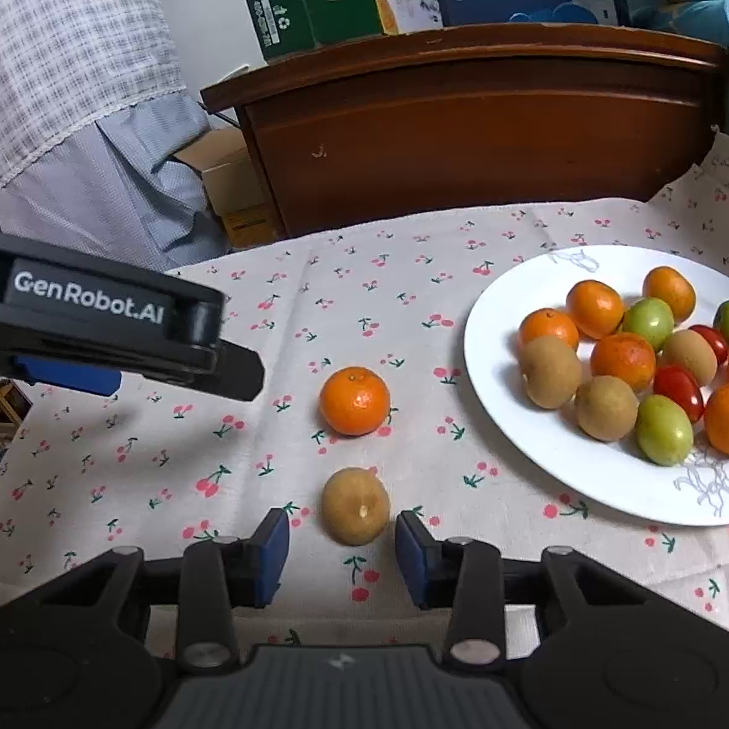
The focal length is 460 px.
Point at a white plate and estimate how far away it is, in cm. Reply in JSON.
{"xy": [715, 488], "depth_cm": 13.0}
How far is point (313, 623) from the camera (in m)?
0.152
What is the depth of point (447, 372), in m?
0.228
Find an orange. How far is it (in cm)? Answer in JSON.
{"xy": [354, 400], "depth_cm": 20.0}
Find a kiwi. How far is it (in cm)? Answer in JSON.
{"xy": [548, 364], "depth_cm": 17.2}
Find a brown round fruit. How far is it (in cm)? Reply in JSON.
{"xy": [354, 510], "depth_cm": 16.2}
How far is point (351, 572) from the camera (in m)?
0.164
